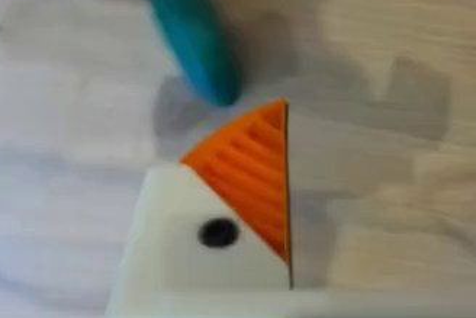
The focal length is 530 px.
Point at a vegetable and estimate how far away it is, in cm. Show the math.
Pixel: (189, 29)
Edges: (167, 44), (221, 17)
Span in the image = √((221 − 167)² + (44 − 17)²) = 60 px
True span ≈ 3.2 cm
Depth = focal length × true span / span in the image = 530 × 3.2 / 60 = 28.3 cm
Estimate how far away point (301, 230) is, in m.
0.344
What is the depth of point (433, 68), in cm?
34.4
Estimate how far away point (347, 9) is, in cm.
32.7
